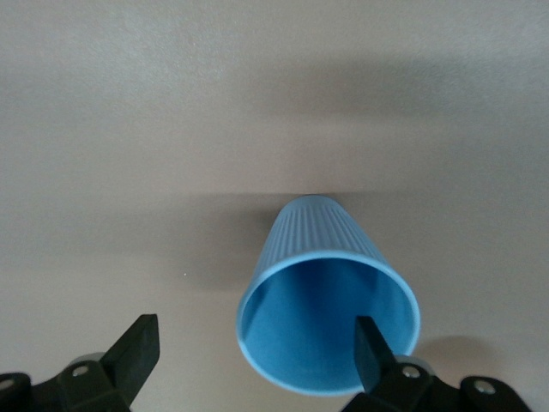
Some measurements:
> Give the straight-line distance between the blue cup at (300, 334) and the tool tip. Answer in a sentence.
The separation between the fingertips and the blue cup at (300, 334) measures 0.041 m.
